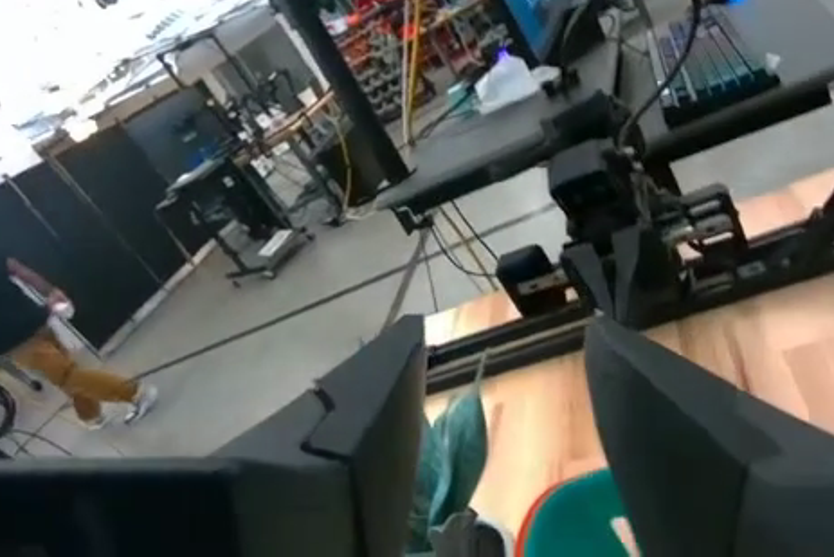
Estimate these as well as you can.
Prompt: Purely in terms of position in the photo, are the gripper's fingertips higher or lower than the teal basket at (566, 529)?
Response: higher

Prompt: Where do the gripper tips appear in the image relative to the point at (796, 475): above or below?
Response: above

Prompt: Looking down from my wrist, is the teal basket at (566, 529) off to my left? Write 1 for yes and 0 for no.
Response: 0

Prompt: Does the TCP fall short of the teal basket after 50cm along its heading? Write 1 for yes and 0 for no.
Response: 0

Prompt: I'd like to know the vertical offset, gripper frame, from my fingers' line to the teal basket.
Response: down 28.2cm

